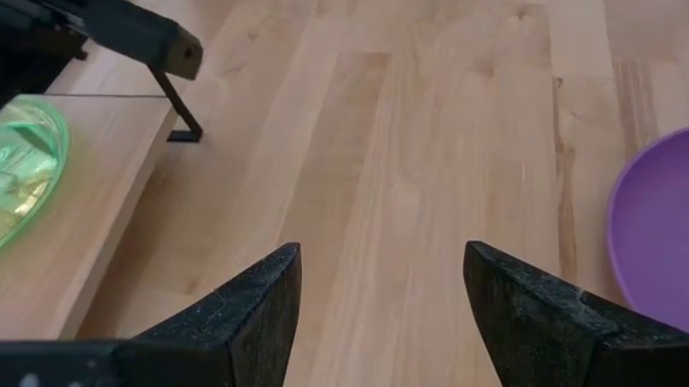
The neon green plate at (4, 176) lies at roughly 10.8 in from the camera.
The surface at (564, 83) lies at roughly 12.3 in from the camera.
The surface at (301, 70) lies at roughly 14.3 in from the camera.
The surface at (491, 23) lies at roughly 14.2 in from the camera.
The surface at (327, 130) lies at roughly 12.7 in from the camera.
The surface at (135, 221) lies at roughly 11.8 in from the camera.
